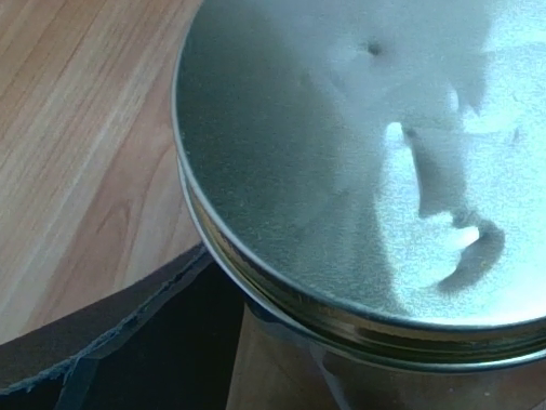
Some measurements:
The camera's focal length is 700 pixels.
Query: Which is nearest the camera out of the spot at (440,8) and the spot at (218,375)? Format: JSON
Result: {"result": "spot at (440,8)"}
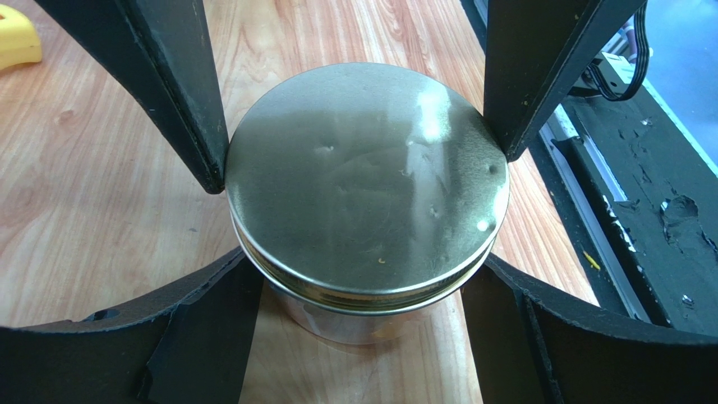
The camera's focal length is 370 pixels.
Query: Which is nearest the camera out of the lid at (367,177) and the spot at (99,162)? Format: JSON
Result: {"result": "lid at (367,177)"}
